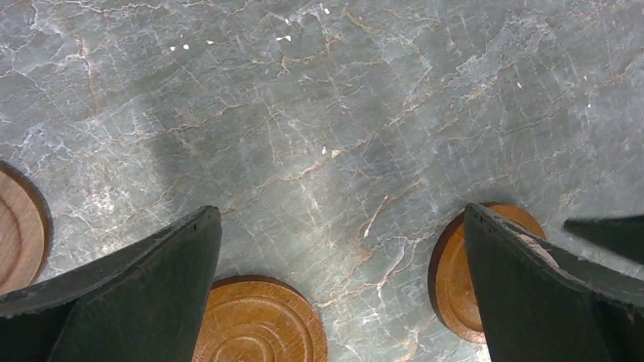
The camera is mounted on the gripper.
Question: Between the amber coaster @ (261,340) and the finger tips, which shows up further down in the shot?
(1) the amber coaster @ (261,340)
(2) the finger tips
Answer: (1)

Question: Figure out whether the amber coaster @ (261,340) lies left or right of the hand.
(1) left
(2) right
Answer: (1)

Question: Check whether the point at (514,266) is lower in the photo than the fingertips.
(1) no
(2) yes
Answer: (2)

